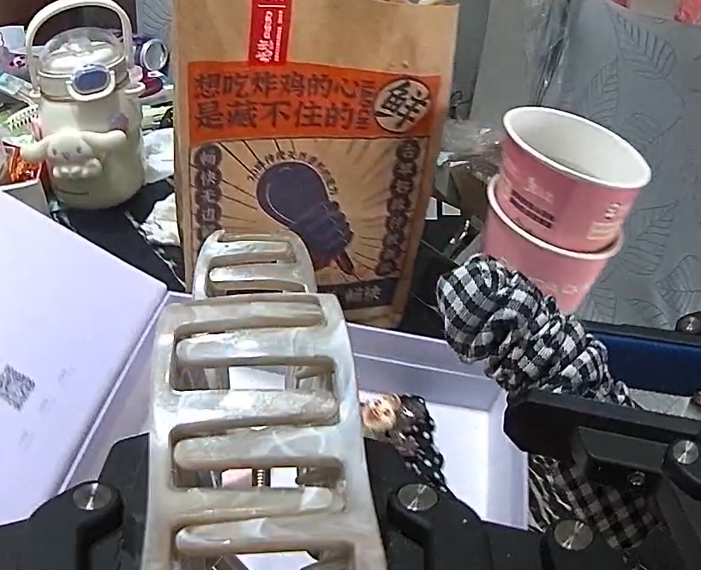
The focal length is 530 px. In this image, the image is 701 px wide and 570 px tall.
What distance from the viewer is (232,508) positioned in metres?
0.067

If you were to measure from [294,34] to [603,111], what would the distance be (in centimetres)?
69.0

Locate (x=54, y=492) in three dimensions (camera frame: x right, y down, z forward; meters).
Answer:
(-0.130, 0.098, 0.199)

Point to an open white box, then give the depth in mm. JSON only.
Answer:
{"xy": [431, 358], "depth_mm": 316}

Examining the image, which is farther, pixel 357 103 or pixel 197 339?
pixel 357 103

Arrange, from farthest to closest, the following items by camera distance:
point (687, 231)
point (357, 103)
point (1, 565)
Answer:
point (687, 231) → point (357, 103) → point (1, 565)

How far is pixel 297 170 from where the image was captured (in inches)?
11.20

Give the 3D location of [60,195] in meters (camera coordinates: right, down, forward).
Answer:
(-0.262, -0.082, 0.422)

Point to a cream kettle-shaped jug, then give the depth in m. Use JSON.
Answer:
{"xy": [84, 118], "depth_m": 0.372}

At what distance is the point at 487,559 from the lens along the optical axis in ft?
0.224

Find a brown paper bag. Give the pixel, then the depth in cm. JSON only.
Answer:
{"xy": [311, 144], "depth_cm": 27.6}

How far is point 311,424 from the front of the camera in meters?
0.081

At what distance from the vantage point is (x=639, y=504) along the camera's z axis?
119mm

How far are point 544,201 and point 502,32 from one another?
1.535m

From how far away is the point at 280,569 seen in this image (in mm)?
246

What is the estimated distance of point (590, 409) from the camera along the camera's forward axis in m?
0.115

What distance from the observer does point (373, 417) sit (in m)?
0.279

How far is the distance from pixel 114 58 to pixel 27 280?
0.750 feet

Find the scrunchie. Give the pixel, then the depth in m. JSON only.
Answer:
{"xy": [517, 333], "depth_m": 0.126}

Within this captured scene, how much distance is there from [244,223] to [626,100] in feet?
2.332

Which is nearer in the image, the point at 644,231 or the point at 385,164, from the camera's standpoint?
the point at 385,164
